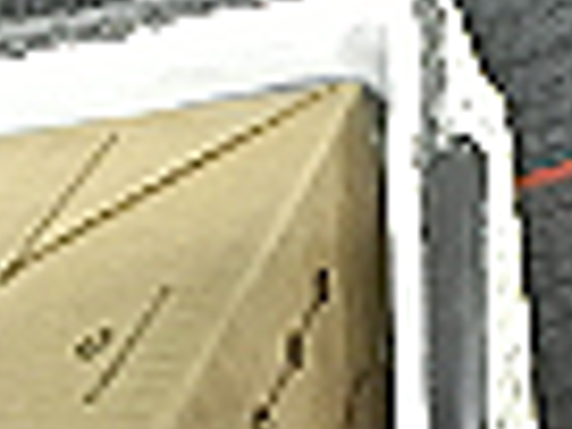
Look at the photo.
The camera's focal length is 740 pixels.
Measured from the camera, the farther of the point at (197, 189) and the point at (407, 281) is the point at (197, 189).
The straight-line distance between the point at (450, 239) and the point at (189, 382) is 8.7 cm.
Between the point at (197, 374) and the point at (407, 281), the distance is 7.0 cm.
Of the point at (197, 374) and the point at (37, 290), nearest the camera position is the point at (197, 374).
